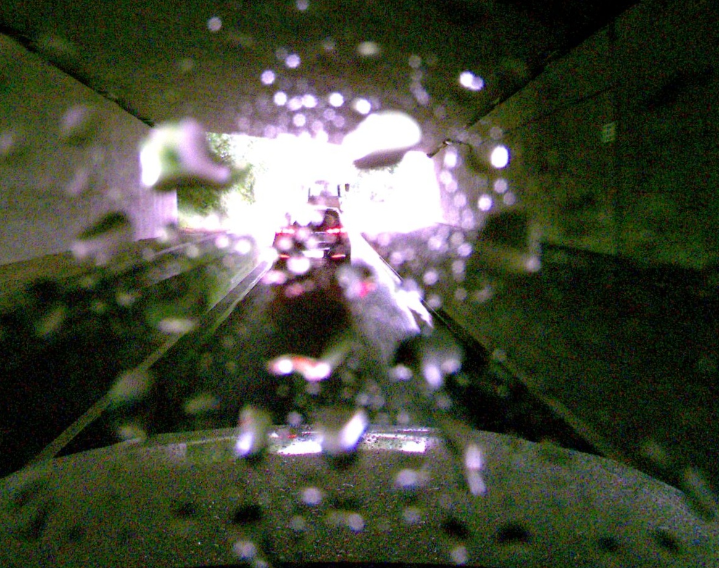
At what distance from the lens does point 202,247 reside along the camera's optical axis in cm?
2036

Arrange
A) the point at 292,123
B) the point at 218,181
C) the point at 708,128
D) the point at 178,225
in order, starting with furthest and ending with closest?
the point at 218,181
the point at 178,225
the point at 292,123
the point at 708,128

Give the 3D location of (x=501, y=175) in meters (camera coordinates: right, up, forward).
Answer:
(5.12, 3.99, 22.20)

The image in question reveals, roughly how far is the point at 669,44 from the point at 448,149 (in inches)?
796

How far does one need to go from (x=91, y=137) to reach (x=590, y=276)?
50.1 ft

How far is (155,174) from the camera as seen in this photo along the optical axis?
25.4 m

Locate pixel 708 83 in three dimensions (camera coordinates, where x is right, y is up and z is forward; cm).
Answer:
(580, 336, 1022)

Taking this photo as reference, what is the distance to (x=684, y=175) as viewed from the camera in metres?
11.2

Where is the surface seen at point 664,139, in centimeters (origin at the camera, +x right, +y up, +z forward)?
(575, 276, 1166)

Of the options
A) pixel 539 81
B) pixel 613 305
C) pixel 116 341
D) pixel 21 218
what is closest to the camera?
pixel 116 341

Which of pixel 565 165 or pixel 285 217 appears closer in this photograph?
pixel 285 217

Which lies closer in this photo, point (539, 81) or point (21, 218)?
point (21, 218)

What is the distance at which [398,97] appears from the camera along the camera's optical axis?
72.8 feet

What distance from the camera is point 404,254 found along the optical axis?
1615 centimetres

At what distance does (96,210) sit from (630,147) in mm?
15485

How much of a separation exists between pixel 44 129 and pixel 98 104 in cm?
430

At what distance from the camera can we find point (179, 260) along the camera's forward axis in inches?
631

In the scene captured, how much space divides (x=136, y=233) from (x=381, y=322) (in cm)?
1770

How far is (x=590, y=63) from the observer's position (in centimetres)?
1436

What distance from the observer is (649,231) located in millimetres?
12573

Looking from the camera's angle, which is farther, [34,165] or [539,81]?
[539,81]

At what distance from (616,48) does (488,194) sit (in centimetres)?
1119

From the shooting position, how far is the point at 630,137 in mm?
12924
